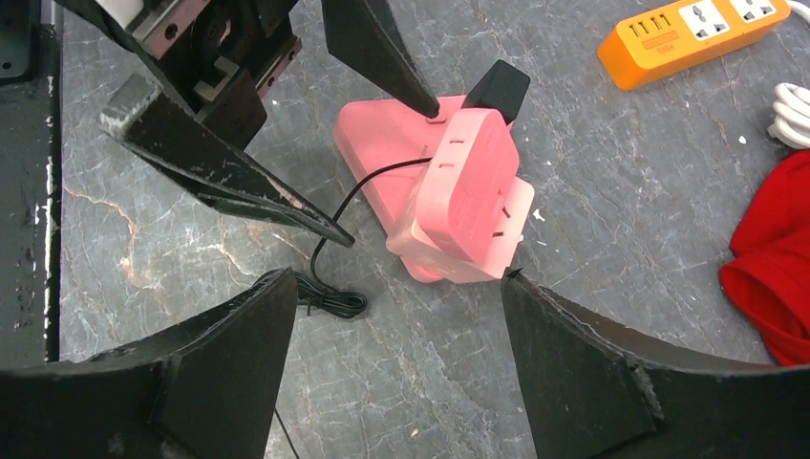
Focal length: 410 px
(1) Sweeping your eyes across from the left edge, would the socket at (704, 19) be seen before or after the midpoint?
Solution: after
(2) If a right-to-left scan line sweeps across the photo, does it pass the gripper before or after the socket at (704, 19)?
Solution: after
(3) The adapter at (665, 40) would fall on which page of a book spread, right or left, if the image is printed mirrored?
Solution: left
